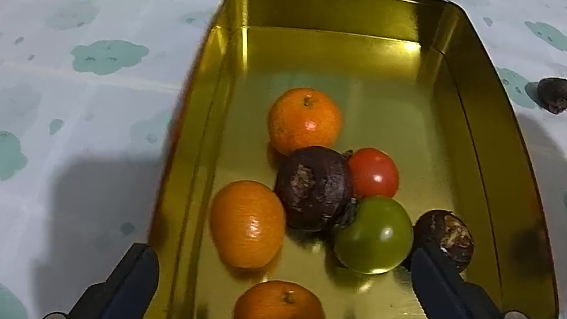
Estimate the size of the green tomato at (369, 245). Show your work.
Actual span ≈ 3.7 cm
Edges: (351, 269), (401, 205)
Apparent span = √((401 − 351)² + (269 − 205)²) = 81 px
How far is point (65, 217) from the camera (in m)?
0.177
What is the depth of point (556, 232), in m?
0.183
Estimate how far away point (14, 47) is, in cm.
26.5
